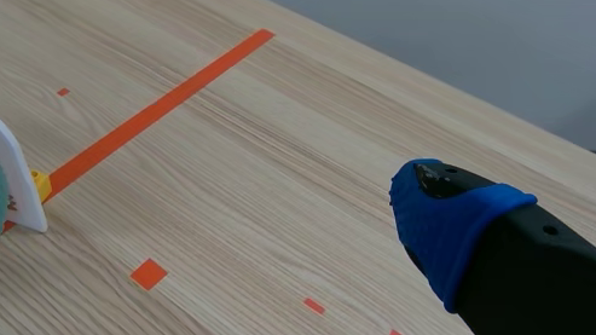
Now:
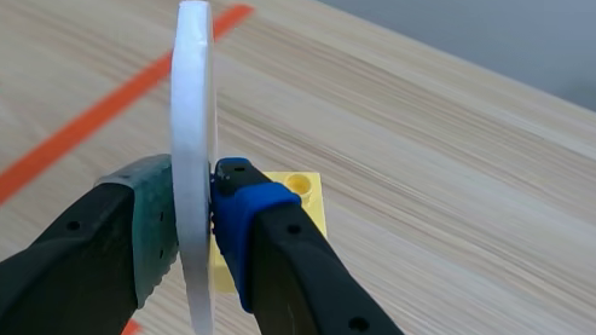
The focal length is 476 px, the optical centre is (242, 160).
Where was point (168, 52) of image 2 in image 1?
[201, 71]
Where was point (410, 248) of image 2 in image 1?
[373, 234]
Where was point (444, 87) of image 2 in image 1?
[426, 108]
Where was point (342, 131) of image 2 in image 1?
[334, 141]
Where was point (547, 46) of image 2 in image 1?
[565, 64]
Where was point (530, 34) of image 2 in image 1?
[548, 52]
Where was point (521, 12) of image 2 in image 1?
[539, 31]
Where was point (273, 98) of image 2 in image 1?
[281, 112]
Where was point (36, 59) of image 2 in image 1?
[98, 73]
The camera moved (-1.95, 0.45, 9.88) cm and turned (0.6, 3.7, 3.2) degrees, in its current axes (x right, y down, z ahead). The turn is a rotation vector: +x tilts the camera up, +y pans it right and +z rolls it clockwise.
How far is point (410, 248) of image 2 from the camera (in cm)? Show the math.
In image 1: (373, 234)
Lens distortion: small
Corrected for the turn = (373, 234) rotated by (-0.6, -3.7, -3.2) degrees = (345, 231)
Parallax in x = 345 - 410 = -65 px
Pixels from centre = 345 - 242 = 103 px
Depth = (focal length × move right - pixels from centre × move ahead) / parallax = (476 × (-1.95) - 103 × 9.88) / (-65) = (-928.2 - 1017.64) / (-65) = -1945.84 / (-65) = 29.9 cm
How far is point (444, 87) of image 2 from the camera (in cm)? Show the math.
In image 1: (426, 108)
Lens distortion: small
Corrected for the turn = (426, 108) rotated by (-0.6, -3.7, -3.2) degrees = (388, 105)
Parallax in x = 388 - 444 = -56 px
Pixels from centre = 388 - 242 = 146 px
Depth = (focal length × move right - pixels from centre × move ahead) / parallax = (476 × (-1.95) - 146 × 9.88) / (-56) = (-928.2 - 1442.48) / (-56) = -2370.68 / (-56) = 42.3 cm
